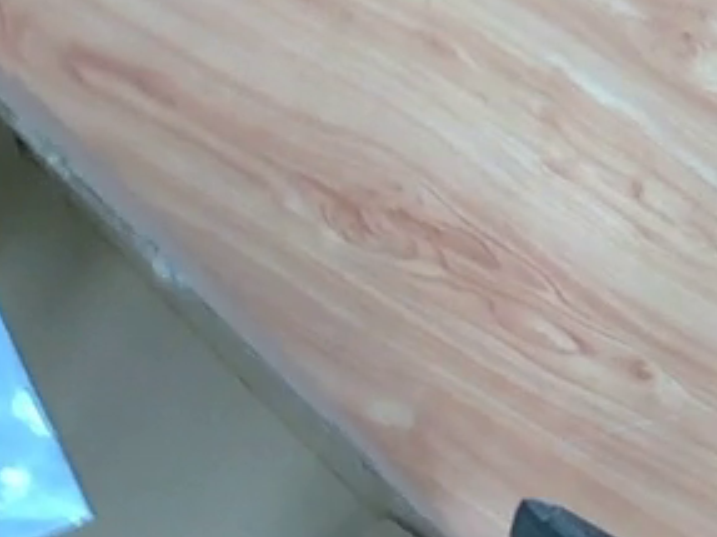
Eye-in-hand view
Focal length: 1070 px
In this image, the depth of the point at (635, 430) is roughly 49.3 cm.
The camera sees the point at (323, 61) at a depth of 49.5 cm.
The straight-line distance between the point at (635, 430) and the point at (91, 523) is 24.4 cm.
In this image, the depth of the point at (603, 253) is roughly 50.7 cm.
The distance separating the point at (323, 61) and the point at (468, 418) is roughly 17.1 cm.
